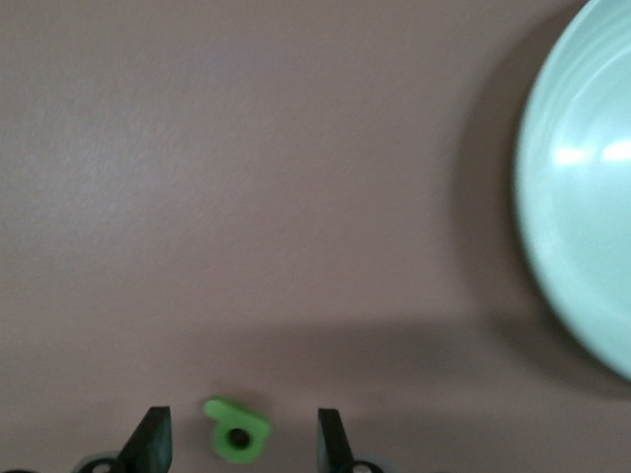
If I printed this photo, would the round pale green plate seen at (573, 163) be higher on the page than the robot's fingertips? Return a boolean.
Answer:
true
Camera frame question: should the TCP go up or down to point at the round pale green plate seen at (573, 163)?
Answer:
up
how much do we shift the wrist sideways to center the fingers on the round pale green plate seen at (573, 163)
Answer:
14.7 cm right
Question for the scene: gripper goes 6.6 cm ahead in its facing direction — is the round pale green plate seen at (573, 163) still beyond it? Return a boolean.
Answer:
false
